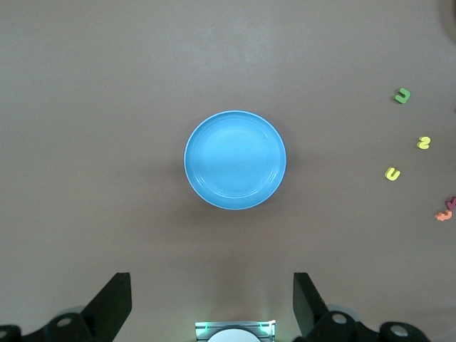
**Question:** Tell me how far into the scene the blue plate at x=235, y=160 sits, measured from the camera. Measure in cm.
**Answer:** 55.2 centimetres.

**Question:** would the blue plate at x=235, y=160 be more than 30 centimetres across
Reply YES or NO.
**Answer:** NO.

